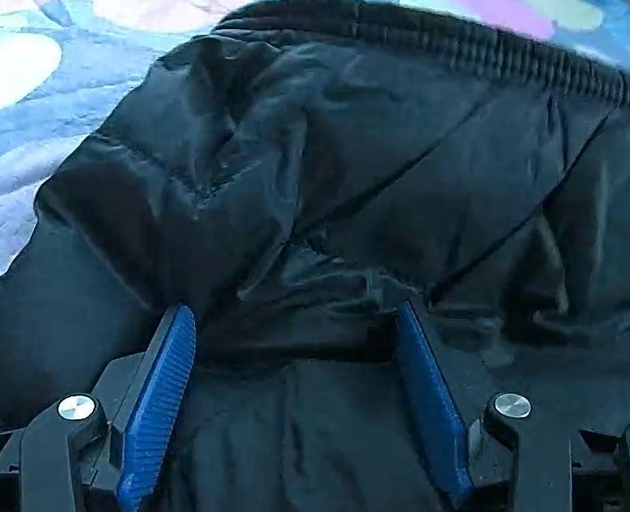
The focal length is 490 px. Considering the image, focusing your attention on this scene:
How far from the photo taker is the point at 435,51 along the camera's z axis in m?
0.132

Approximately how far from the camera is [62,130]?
0.596ft

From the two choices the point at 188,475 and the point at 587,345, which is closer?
the point at 188,475

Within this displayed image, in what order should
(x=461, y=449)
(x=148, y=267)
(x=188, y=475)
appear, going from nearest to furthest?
(x=461, y=449)
(x=188, y=475)
(x=148, y=267)

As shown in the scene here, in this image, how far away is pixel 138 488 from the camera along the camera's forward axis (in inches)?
2.66

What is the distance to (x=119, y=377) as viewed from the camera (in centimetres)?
8.5

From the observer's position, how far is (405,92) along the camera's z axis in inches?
5.00

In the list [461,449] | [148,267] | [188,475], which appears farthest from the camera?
[148,267]

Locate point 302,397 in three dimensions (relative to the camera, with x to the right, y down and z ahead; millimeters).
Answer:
(-3, 32, 106)

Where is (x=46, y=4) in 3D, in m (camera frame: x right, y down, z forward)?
(-0.189, -0.171, 0.264)

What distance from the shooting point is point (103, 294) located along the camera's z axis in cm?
10.9

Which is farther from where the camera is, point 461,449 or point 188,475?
point 188,475

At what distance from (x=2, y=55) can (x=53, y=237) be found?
0.189 metres

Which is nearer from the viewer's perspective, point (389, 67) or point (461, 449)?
point (461, 449)

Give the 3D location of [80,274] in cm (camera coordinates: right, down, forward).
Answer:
(-5.8, 0.6, 10.9)

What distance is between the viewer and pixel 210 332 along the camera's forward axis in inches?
4.53

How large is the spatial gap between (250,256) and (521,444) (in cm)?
7.4

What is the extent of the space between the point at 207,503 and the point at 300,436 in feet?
0.081

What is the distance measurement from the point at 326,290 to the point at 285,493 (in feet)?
0.163

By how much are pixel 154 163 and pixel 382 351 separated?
73 millimetres

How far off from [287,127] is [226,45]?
1.42 inches

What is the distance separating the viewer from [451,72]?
13.1 centimetres

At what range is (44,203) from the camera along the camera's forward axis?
0.115 metres
